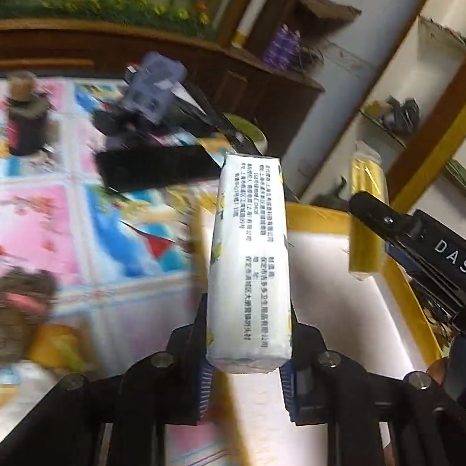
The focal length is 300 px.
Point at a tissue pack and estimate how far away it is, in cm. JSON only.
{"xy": [249, 261], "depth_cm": 8.7}
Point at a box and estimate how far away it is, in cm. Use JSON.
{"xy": [324, 215], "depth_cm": 34.9}
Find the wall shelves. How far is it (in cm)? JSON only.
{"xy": [441, 38], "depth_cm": 88.0}
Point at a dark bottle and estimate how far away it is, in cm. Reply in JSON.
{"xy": [26, 123], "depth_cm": 24.4}
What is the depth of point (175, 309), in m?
0.235
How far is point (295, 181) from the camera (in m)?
1.769
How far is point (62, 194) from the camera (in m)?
0.261
